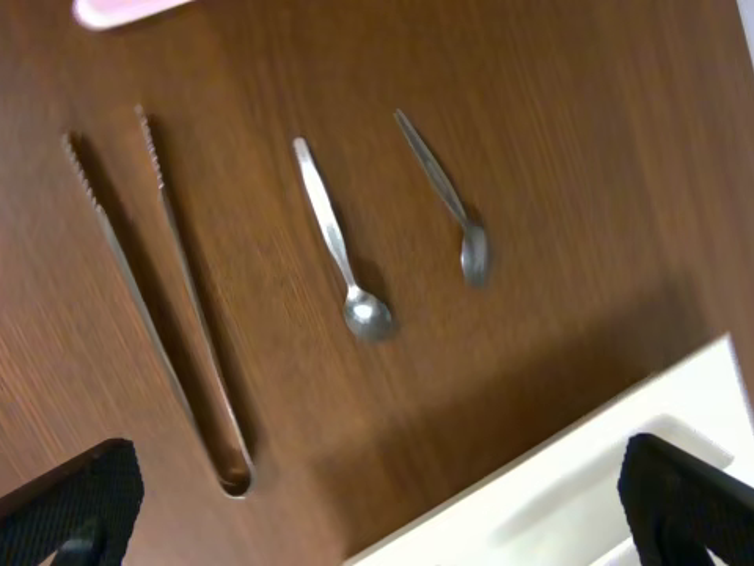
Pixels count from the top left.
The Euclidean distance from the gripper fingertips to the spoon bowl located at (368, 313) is 23 cm.
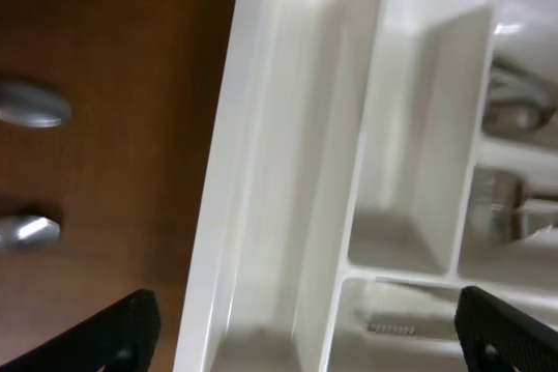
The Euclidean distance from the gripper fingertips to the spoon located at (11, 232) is 24 cm.
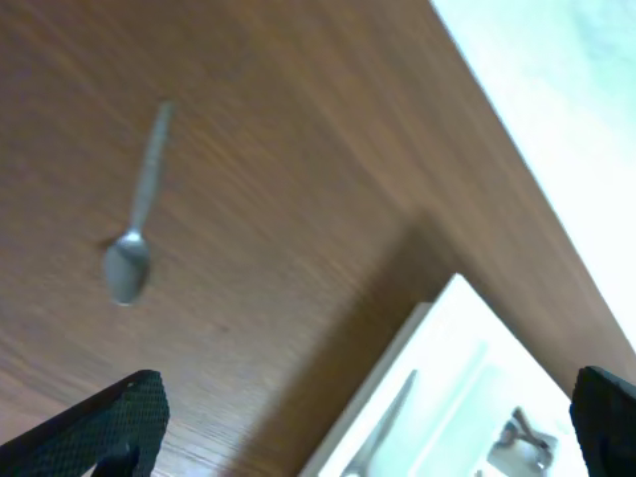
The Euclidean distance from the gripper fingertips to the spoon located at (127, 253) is 24 cm.
